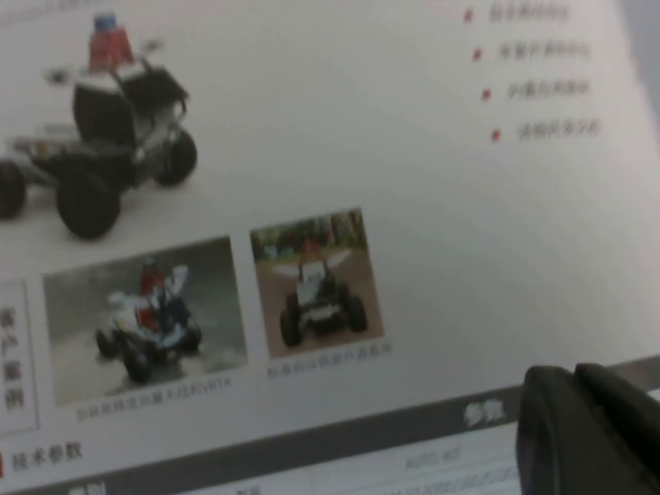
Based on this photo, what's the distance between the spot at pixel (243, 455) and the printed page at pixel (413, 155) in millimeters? 84
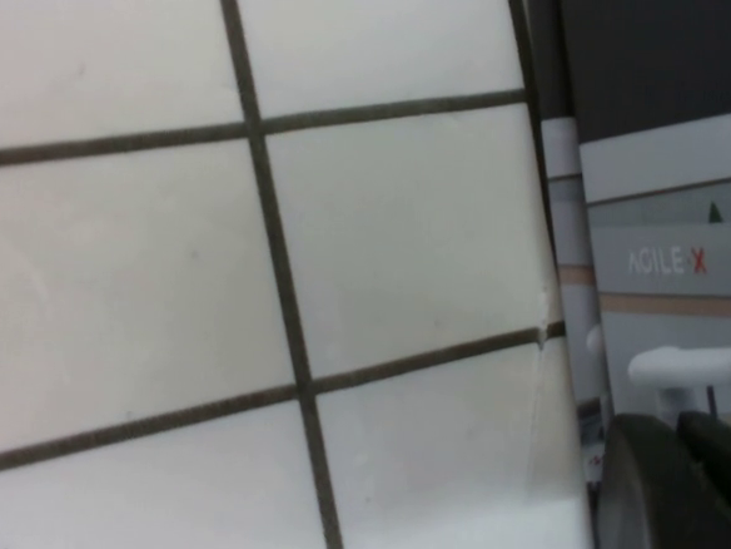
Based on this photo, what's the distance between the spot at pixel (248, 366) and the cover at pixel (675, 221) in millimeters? 74
